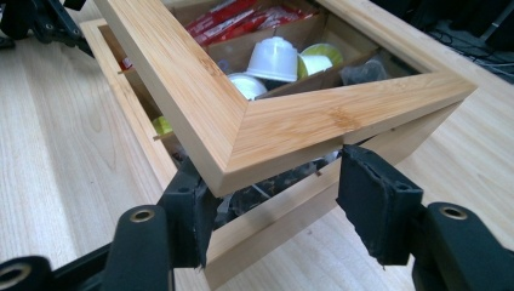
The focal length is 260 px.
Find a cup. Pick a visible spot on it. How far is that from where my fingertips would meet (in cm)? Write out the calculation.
Where the fingertips would meet: at (277, 160), depth ≈ 11.2 cm
Cup: at (273, 61), depth ≈ 22.1 cm
Forward = object depth - fingertip depth = 22.1 - 11.2 = 10.9 cm
Right of the fingertips ≈ 0.5 cm
Down from the fingertips ≈ -7.7 cm
Total distance = √(forward² + right² + down²) = √(10.9² + 0.5² + (-7.7)²) = 13.4 cm
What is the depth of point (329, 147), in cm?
9.7
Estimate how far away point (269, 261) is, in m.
0.192
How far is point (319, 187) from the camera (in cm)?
14.7
